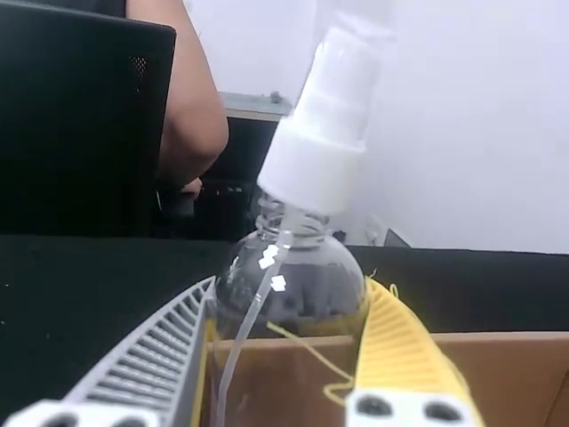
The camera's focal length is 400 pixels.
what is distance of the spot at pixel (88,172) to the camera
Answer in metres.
~0.483 m
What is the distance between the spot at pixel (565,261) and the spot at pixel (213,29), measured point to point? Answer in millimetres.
~1451 mm
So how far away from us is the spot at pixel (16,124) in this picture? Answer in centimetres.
~44.3 cm
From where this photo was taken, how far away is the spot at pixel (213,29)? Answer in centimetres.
~152.8 cm
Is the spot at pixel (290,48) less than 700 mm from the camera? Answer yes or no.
no
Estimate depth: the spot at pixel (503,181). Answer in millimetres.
~745 mm
